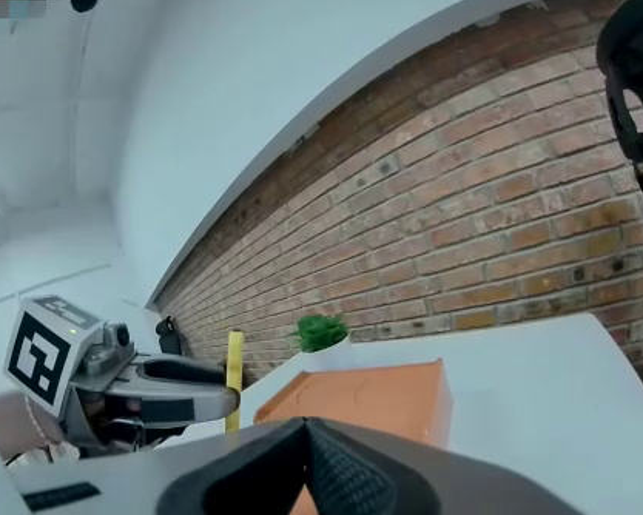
box position in the image	(372, 393)
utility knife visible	no
